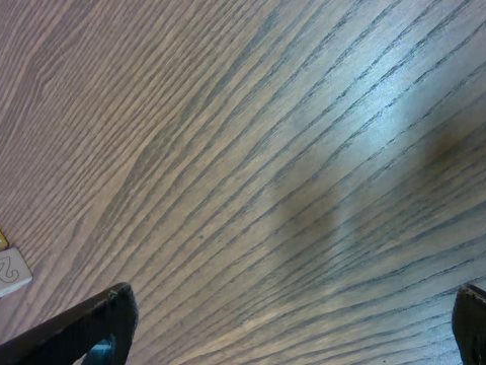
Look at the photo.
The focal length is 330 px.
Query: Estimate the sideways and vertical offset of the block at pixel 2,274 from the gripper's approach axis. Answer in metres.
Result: It's 0.224 m left and 0.098 m down.
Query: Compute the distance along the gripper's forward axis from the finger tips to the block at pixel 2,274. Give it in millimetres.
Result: Roughly 124 mm.
